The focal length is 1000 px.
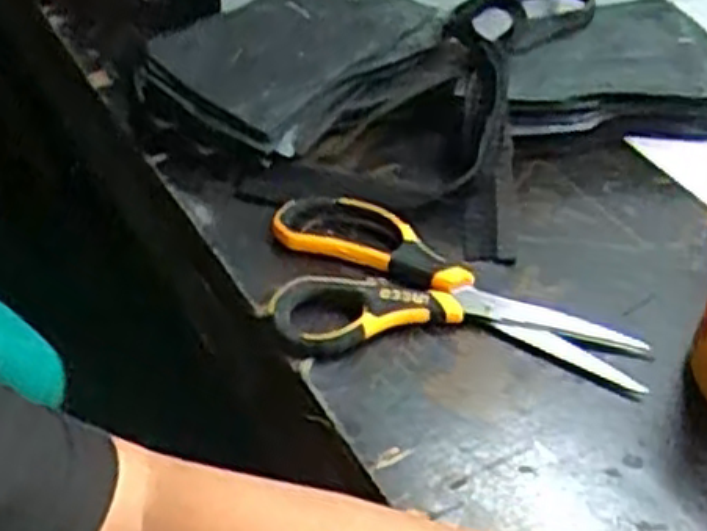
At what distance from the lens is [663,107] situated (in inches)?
23.60

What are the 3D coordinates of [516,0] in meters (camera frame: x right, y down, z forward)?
(0.111, -0.181, 0.675)

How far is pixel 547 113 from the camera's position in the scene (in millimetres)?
601

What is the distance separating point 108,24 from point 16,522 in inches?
18.43

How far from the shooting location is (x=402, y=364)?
1.586ft

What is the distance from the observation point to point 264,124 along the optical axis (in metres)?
0.578

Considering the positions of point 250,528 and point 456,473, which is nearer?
point 250,528

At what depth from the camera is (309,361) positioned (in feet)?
1.557

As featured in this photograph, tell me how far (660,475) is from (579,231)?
0.550 feet

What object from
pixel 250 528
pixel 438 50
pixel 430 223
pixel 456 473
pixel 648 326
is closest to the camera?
pixel 250 528

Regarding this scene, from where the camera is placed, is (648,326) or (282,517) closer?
(282,517)

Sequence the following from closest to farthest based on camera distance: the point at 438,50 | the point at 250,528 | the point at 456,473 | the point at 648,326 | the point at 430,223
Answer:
the point at 250,528
the point at 456,473
the point at 648,326
the point at 430,223
the point at 438,50

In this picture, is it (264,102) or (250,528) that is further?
(264,102)

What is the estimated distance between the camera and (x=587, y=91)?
59.5 centimetres

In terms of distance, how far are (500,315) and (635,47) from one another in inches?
9.09

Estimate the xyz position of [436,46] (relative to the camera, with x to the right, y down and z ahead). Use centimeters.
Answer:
(5.3, -14.0, 63.7)

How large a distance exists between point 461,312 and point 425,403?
59 millimetres

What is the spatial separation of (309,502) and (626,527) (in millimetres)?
149

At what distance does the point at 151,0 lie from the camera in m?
0.699

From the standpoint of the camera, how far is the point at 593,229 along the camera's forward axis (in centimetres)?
56.5

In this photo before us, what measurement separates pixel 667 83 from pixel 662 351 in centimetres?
19.5

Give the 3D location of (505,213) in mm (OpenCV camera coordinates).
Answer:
(87, -30, 566)

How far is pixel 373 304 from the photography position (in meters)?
0.503
